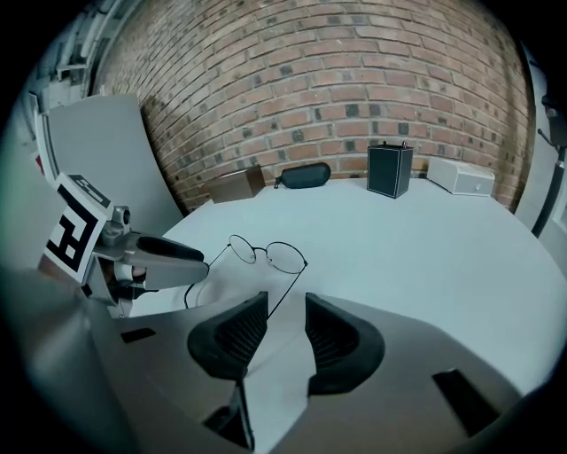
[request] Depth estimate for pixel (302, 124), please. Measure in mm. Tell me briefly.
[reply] Approximately 389 mm.
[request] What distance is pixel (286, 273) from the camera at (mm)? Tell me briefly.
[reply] Depth: 186 mm.
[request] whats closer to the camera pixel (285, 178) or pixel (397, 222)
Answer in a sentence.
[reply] Pixel (397, 222) is the nearer one.
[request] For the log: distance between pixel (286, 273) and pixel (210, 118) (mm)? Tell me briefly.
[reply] Estimated: 649 mm.
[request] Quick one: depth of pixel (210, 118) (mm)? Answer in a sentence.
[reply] It's about 419 mm away.
